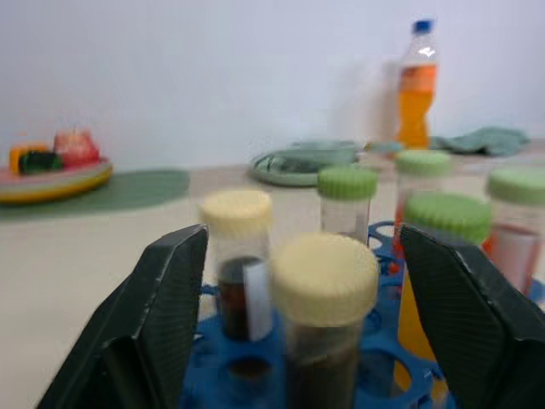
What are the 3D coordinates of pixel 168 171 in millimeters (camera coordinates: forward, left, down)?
(638, 198, -63)

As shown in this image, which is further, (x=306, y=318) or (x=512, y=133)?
(x=512, y=133)

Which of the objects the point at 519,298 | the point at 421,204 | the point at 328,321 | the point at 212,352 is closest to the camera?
the point at 519,298

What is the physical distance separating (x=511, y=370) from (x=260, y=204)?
107 mm

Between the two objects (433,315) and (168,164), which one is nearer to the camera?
(433,315)

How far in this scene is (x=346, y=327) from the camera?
99 millimetres

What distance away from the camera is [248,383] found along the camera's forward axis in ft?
0.489

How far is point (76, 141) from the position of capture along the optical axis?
56.7 centimetres

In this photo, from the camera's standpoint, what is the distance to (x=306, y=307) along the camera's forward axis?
9.5cm

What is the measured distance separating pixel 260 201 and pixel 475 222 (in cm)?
8.6

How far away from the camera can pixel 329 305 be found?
93mm

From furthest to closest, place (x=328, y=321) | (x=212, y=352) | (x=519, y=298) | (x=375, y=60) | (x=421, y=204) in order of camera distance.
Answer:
(x=375, y=60) > (x=212, y=352) > (x=421, y=204) > (x=328, y=321) > (x=519, y=298)

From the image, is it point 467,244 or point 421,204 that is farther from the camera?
point 421,204

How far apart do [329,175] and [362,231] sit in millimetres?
38

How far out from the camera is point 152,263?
0.236 ft

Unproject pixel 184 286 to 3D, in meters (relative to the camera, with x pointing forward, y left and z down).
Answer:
(0.079, 0.021, 0.019)

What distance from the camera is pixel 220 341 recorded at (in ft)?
0.546

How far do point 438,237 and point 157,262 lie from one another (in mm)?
67

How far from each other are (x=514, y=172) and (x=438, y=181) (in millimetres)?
45

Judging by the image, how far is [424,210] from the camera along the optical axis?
0.427 feet

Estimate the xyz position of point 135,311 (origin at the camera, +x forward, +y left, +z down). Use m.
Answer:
(0.061, 0.025, 0.019)

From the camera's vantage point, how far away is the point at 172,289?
0.071 metres

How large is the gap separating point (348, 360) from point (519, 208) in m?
0.123
